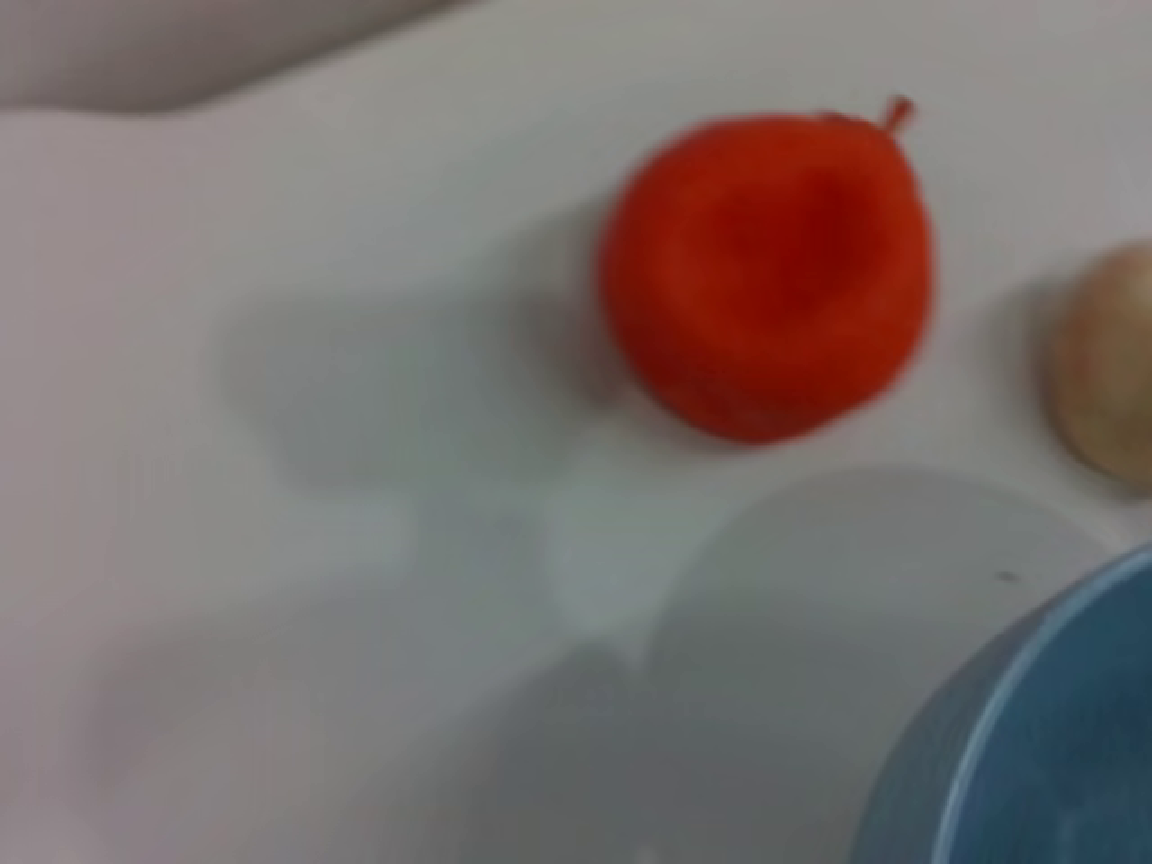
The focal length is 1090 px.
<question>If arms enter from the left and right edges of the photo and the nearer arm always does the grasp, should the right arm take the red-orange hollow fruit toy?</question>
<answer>yes</answer>
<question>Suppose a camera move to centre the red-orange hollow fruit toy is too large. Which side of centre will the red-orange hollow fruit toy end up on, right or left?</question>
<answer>left</answer>
